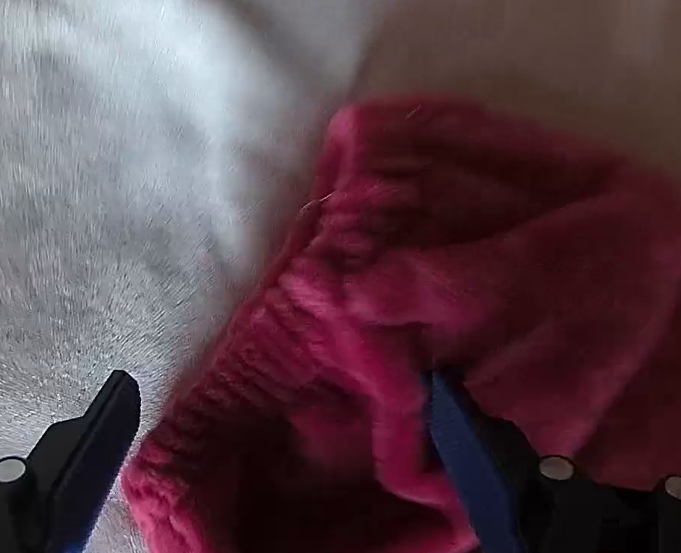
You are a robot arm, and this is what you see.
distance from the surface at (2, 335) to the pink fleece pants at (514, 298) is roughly 17.6 cm
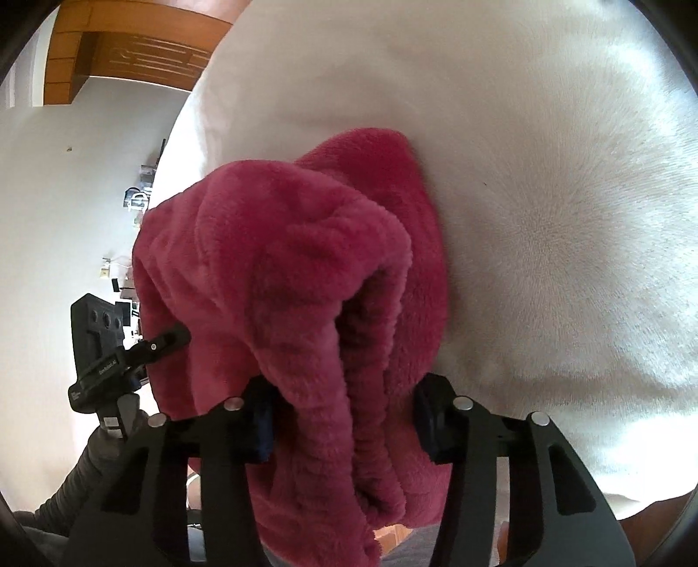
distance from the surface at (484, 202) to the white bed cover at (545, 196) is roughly 3.1 cm
